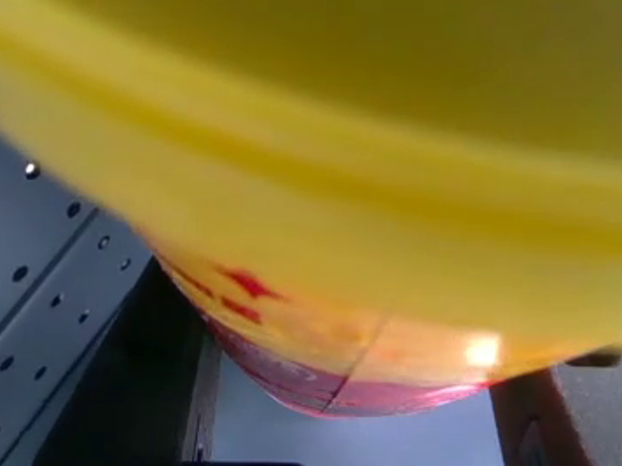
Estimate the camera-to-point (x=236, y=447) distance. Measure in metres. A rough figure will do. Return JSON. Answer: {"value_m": 0.21}
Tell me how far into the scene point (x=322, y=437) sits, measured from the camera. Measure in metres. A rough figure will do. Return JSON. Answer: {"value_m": 0.21}
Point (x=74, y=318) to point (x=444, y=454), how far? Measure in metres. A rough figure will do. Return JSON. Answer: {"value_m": 0.14}
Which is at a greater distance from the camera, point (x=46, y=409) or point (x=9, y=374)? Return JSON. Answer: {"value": "point (x=46, y=409)"}
